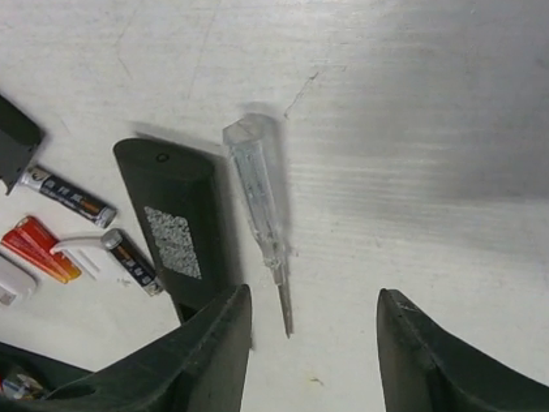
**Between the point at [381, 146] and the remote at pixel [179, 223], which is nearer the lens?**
point at [381, 146]

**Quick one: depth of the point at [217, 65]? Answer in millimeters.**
156

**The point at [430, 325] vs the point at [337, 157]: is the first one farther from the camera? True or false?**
False.

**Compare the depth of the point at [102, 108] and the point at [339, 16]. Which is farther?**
point at [102, 108]

